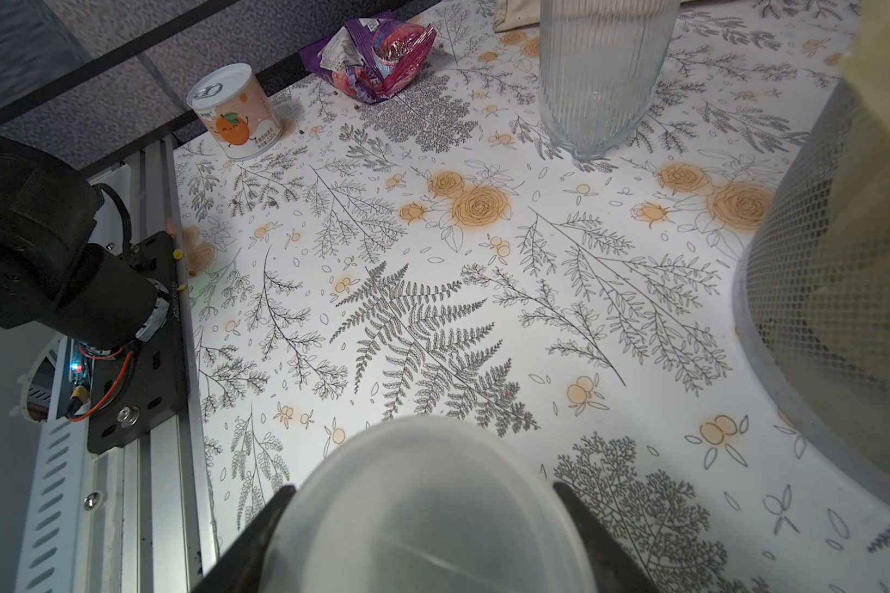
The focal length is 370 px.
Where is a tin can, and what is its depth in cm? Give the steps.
Pixel: (226, 99)
Edge pixels: (209, 130), (264, 93)
Size in the image = √((264 − 209)² + (130 − 93)²) = 66 px
Actual size ≈ 6.8 cm
Distance from the camera = focal length × actual size / size in the image = 370 × 6.8 / 66 = 38.1 cm
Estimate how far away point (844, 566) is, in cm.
14.6
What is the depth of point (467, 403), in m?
0.216
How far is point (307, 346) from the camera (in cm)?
26.4
